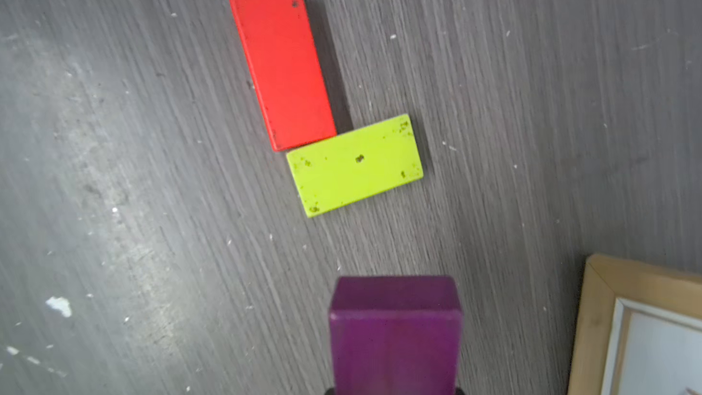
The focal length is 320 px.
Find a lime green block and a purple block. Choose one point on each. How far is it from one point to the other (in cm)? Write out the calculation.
Lime green block: at (368, 161), depth ~ 15.5 cm
Purple block: at (394, 317), depth ~ 7.0 cm
Gap across the image ~ 4.8 cm
Depth gap = 15.5 - 7.0 = 8.5 cm
Distance = sqrt(gap across the image**2 + depth gap**2) = sqrt(4.8**2 + 8.5**2) = 9.8 cm
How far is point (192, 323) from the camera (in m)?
0.16
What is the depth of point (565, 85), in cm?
18.7
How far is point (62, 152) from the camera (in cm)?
14.1
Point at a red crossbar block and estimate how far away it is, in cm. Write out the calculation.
Pixel: (272, 20)
Edge pixels: (250, 74), (317, 56)
Apparent size = sqrt((317 - 250)**2 + (74 - 56)**2) = 69 px
Physical size ~ 3.0 cm
Distance from the camera = focal length * physical size / apparent size = 320 * 3.0 / 69 = 13.9 cm
